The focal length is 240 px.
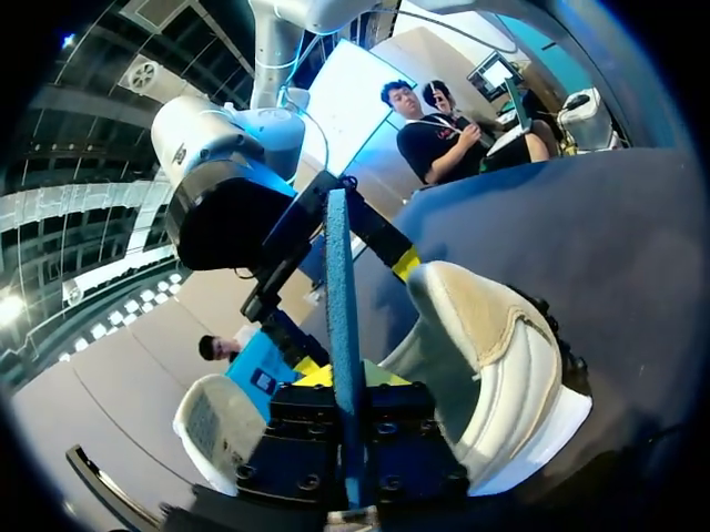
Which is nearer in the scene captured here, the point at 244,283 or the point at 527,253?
the point at 527,253

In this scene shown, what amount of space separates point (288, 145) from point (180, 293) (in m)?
2.587

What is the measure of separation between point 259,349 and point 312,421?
1.658 feet

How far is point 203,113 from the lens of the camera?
6.51 inches

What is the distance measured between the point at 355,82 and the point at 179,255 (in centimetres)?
179.7

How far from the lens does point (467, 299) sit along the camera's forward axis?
0.225ft

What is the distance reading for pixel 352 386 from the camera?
2.91 inches

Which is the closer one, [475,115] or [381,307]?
[381,307]

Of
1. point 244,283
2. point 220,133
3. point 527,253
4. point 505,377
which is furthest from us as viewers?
point 244,283

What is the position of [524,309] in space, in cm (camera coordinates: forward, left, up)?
(6.7, -6.1, -1.4)

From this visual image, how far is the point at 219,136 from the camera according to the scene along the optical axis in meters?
0.152

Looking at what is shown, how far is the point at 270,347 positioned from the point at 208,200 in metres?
0.523

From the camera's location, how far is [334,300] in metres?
0.076

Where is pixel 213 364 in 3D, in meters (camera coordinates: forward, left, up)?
(1.857, 1.353, -0.899)

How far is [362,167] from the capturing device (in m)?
1.893

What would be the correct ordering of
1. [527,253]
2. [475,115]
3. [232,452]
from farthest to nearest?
[475,115] > [527,253] > [232,452]

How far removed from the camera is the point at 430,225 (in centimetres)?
49.8

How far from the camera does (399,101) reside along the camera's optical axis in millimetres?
1060

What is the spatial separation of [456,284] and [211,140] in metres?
0.207

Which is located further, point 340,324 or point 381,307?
point 381,307

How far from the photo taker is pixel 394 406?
0.069 metres

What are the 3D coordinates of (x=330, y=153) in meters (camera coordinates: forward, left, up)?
(1.804, 0.195, 1.000)

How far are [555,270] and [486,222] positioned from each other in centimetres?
17.3
